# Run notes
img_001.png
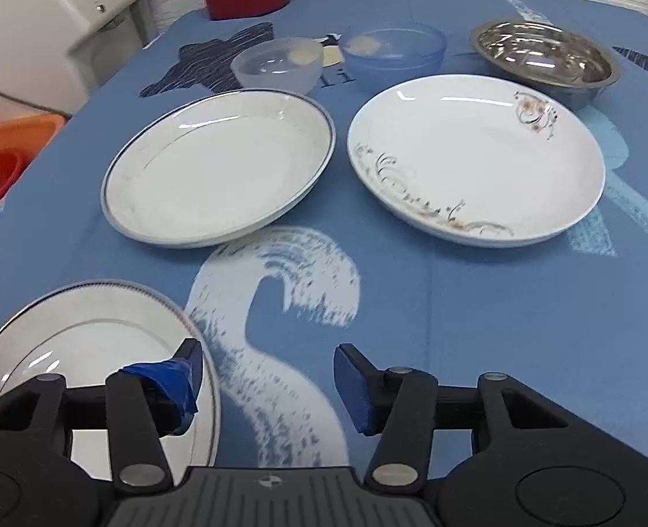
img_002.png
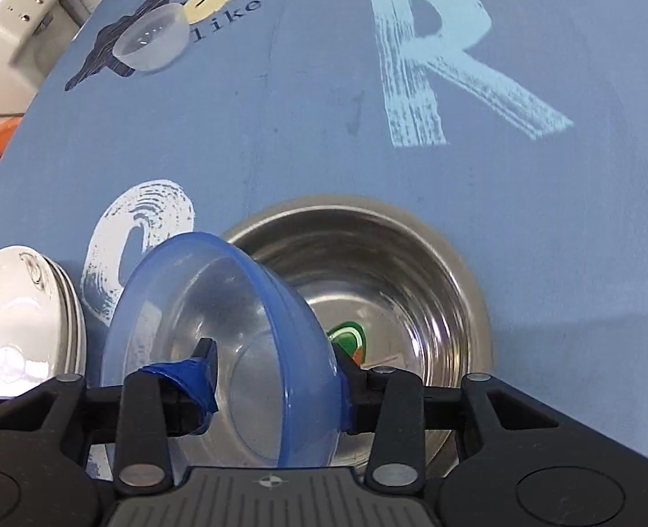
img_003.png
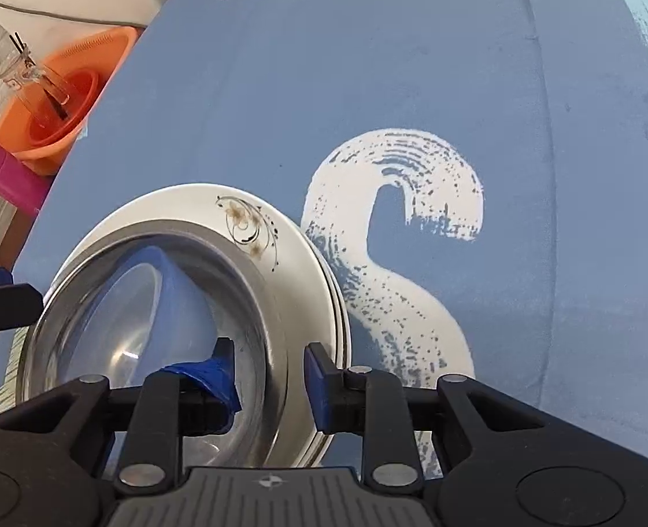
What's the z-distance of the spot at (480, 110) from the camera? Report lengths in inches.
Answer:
About 9.6 inches.
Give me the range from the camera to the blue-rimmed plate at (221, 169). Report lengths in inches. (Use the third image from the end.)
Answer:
About 12.8 inches.
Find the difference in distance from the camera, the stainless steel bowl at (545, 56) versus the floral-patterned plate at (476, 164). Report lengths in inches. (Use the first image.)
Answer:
About 2.3 inches.
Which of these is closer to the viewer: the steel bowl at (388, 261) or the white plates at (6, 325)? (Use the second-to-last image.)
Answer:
The steel bowl.
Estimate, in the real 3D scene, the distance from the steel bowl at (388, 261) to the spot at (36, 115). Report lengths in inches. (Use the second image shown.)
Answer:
About 21.7 inches.
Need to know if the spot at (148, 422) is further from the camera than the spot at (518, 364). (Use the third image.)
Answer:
No.
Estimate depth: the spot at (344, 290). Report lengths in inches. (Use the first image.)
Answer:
About 9.8 inches.
